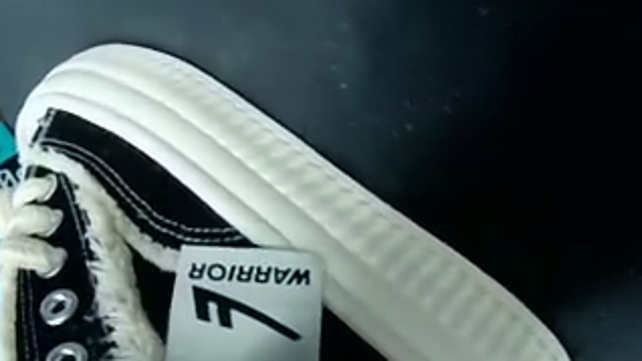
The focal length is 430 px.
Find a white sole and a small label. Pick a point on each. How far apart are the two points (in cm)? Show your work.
White sole: at (404, 291), depth ≈ 10.1 cm
Small label: at (243, 337), depth ≈ 9.5 cm
Offset across the image ≈ 4.0 cm
Depth offset = 10.1 - 9.5 = 0.6 cm
Total distance = √(offset across the image² + depth offset²) = √(4.0² + 0.6²) = 4.0 cm
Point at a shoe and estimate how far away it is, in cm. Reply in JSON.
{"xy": [150, 162], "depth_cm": 12.1}
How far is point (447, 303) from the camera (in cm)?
10.0
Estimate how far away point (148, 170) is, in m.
0.120
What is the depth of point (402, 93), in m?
0.087
